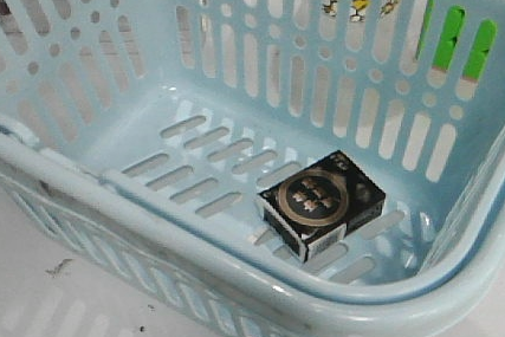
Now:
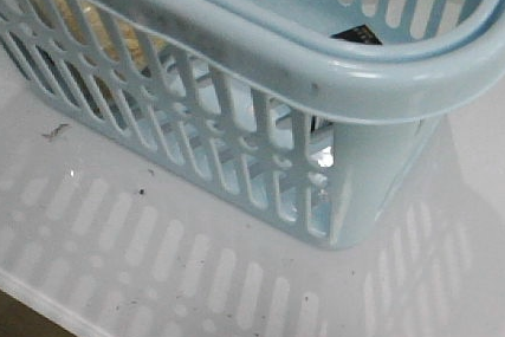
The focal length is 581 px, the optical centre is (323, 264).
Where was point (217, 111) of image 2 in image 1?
hidden
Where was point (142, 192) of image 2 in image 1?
[142, 329]
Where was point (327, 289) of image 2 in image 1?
out of view
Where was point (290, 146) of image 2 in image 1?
hidden
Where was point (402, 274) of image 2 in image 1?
out of view
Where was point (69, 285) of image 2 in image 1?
out of view
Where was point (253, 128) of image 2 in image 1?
hidden
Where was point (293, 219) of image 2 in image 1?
out of view
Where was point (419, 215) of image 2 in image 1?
out of view
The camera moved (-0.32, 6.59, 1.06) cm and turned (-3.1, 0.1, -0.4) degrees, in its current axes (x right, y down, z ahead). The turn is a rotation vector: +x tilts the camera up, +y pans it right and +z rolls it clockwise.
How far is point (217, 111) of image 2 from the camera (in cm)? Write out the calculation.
Match in image 1: hidden, so can't triangulate
Estimated depth ~ 28.4 cm
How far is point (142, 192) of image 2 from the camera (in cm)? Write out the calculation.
Match in image 1: (142, 329)
Lens distortion: small
With the camera's turn undone = (142, 329) rotated by (3.1, -0.1, 0.4) degrees = (141, 296)
Parallax in y = 296 - 192 = 104 px
Pixels from centre = 296 - 264 = 32 px
Depth = (focal length * move down - pixels from centre * move ahead) / parallax = (581 * 6.59 - 32 * 1.06) / 104 = (3828.79 - 33.92) / 104 = 3794.87 / 104 = 36.5 cm
